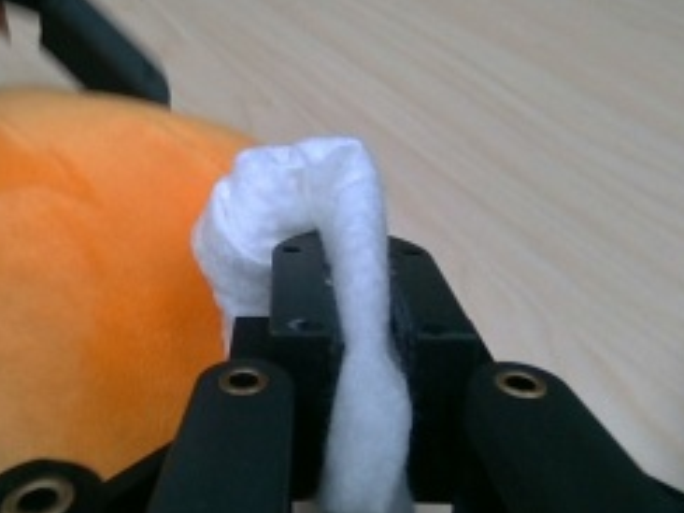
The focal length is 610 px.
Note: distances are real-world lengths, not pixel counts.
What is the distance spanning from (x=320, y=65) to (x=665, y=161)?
0.18 meters

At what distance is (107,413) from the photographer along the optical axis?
0.336 feet

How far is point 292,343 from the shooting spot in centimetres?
7.5

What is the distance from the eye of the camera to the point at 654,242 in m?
0.28

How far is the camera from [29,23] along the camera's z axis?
335 mm

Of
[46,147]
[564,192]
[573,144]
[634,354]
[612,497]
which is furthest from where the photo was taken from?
[573,144]

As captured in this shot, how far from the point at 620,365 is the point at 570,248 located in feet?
0.18

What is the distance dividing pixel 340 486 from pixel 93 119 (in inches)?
3.12

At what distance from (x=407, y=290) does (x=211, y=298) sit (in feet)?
0.14

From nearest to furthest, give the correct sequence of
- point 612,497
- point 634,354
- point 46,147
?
point 612,497 → point 46,147 → point 634,354

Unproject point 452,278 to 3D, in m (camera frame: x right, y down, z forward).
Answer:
(0.044, 0.009, 0.255)

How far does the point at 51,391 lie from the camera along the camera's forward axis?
0.10 meters

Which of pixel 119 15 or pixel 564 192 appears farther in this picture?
pixel 119 15

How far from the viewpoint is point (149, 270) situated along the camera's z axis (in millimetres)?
104

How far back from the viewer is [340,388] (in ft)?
0.26

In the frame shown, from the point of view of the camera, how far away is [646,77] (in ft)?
1.18

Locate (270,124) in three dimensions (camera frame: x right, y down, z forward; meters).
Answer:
(-0.036, -0.066, 0.301)

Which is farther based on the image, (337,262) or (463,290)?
(463,290)

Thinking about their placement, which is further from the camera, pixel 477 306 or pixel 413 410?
pixel 477 306

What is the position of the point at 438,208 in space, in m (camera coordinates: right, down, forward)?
(0.043, -0.022, 0.279)

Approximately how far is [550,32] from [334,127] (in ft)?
0.55

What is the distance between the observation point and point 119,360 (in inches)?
3.99

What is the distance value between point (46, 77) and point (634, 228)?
30.1 cm
